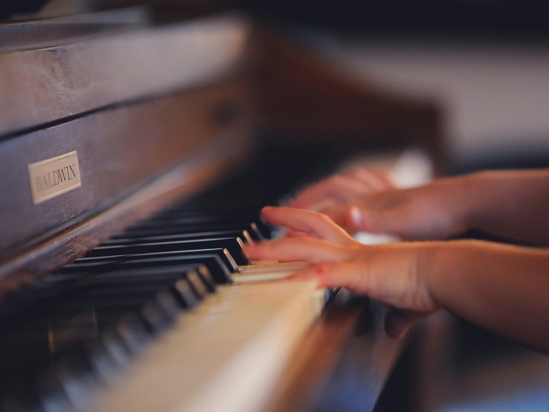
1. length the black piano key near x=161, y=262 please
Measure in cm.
8.8 cm
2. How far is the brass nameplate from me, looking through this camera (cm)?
60.8 cm
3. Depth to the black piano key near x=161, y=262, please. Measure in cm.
58.8 cm
